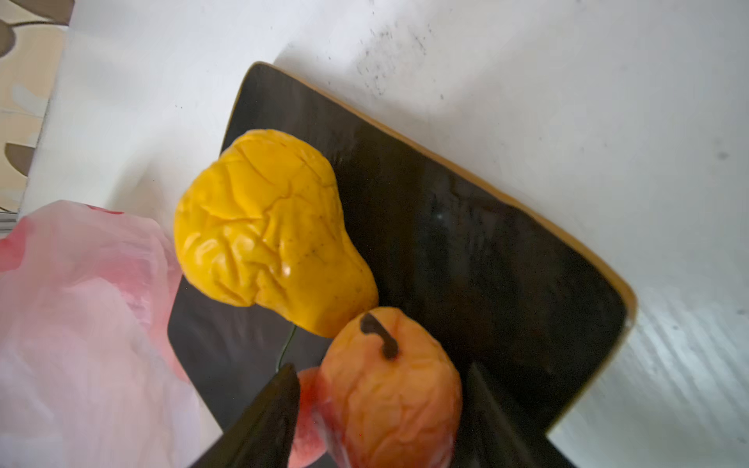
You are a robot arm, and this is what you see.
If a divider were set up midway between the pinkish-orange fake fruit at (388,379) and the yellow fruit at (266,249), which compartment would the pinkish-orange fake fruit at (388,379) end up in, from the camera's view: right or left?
Right
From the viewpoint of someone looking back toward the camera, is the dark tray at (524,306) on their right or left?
Left
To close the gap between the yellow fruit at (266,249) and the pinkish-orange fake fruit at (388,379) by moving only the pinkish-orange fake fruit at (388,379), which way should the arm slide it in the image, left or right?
Left
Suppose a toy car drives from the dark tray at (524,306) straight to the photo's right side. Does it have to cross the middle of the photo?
No
